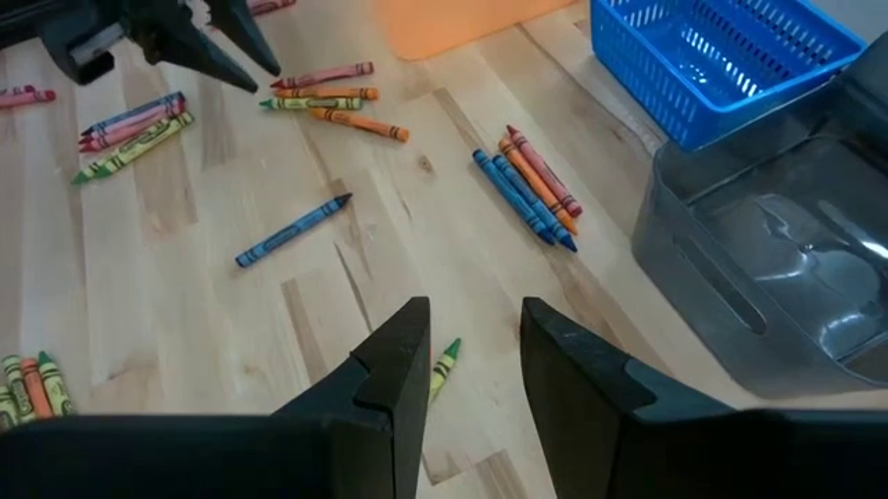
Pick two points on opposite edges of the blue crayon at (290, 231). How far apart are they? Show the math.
Physical size ~ 9.1 cm
Endpoints: (237, 264), (351, 195)
Size in the image = sqrt((351 - 237)**2 + (264 - 195)**2) = 133 px
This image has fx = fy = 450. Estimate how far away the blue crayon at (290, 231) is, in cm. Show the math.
Depth = focal length * physical size / size in the image = 450 * 9.1 / 133 = 30.8 cm
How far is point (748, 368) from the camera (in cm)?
22.5
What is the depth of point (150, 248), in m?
0.328
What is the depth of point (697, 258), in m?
0.218
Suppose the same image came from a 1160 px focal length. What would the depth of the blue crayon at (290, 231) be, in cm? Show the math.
Depth = focal length * physical size / size in the image = 1160 * 9.1 / 133 = 79.4 cm
